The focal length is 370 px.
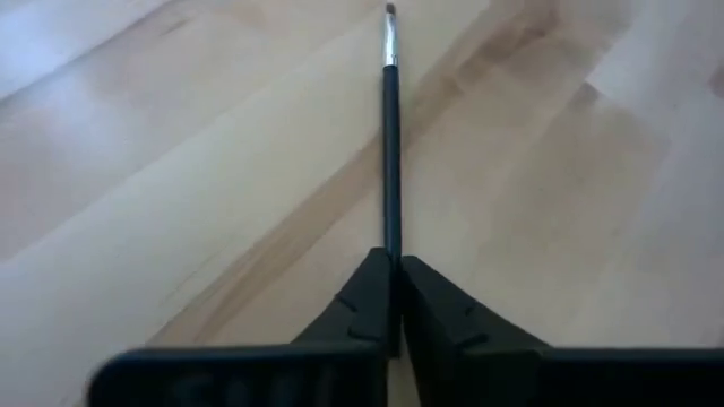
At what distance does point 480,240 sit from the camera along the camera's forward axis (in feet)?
0.28

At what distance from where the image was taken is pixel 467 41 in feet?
0.34

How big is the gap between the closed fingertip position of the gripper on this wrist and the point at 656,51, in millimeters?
103

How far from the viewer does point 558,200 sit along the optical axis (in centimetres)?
9.0

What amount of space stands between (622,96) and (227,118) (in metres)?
0.11

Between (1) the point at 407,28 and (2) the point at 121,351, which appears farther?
(1) the point at 407,28

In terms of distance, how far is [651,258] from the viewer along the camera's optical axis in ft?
0.28

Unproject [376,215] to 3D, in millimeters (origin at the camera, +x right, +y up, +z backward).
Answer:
(3, -2, -85)

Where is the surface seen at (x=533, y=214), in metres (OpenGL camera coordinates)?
(0.040, -0.002, -0.088)

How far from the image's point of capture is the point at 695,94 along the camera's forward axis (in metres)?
0.11

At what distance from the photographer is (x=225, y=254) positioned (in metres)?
0.08

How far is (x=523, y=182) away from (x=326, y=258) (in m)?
0.05

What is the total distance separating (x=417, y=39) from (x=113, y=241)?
91 mm

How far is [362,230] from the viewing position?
0.08m

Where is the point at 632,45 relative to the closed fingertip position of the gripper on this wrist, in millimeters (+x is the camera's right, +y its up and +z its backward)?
(72, 68, -1)

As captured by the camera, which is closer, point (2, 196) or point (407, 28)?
point (2, 196)

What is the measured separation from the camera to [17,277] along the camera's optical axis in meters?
0.07

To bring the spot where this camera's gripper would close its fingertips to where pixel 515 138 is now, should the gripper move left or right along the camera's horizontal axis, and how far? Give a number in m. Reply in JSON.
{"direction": "right", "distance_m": 0.029}

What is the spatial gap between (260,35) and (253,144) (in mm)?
33

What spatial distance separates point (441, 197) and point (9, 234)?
3.65 inches

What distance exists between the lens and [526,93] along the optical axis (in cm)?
10.0

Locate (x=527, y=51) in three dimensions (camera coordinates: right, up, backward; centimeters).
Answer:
(4.7, 4.5, -10.6)

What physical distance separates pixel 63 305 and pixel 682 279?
0.14 metres

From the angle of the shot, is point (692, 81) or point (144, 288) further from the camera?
point (692, 81)
